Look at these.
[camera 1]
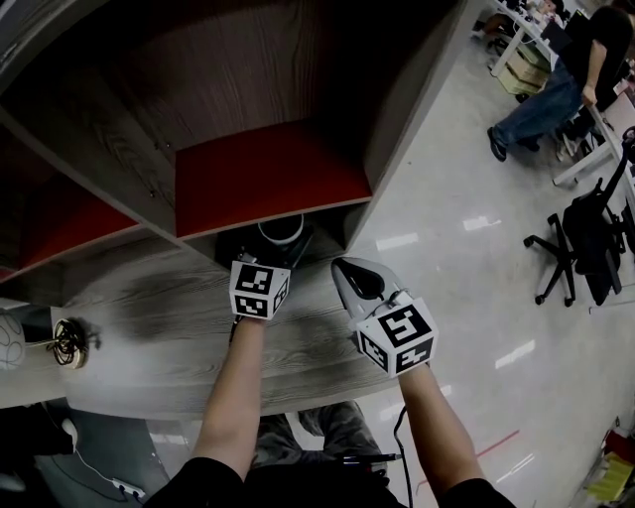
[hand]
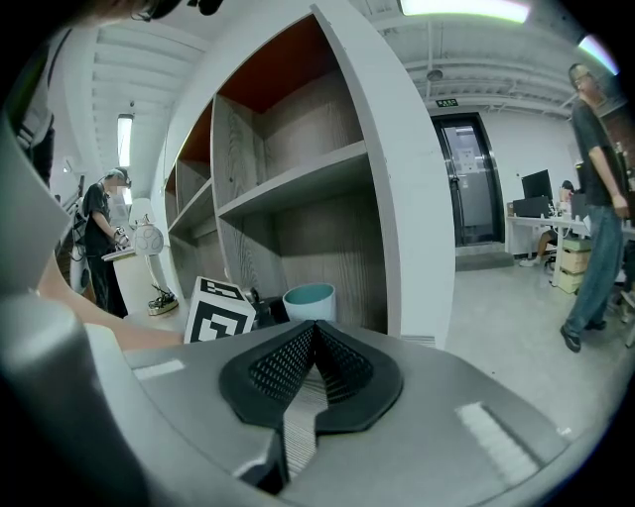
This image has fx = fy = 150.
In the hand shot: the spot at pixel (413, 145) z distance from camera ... 6.9 in
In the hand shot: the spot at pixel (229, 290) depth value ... 6.5 in
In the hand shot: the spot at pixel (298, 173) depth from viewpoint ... 5.3 in
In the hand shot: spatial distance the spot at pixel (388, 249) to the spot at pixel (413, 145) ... 7.6 in
